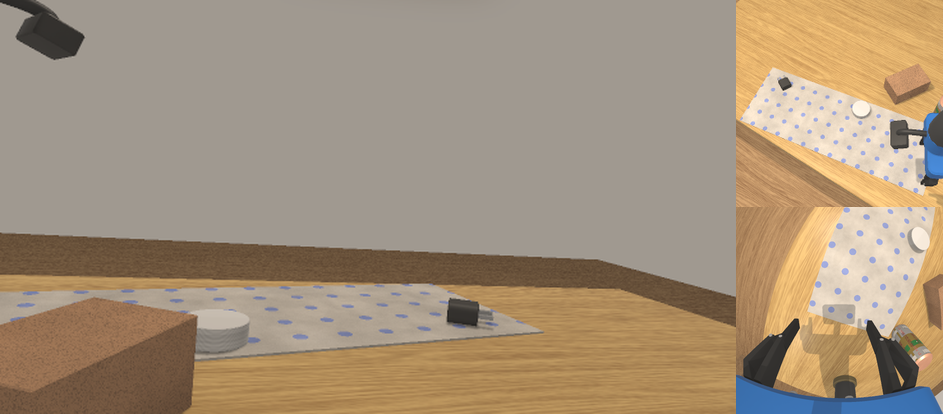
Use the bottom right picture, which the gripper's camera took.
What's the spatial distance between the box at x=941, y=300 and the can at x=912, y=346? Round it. 13 centimetres
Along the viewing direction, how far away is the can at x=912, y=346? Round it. 20 centimetres
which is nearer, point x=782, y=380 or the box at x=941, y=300 the box at x=941, y=300
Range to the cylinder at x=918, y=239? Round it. 18 centimetres
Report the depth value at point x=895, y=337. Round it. 27 centimetres
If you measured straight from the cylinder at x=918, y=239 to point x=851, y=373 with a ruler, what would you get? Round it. 45 centimetres
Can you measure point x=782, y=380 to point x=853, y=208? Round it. 65 centimetres
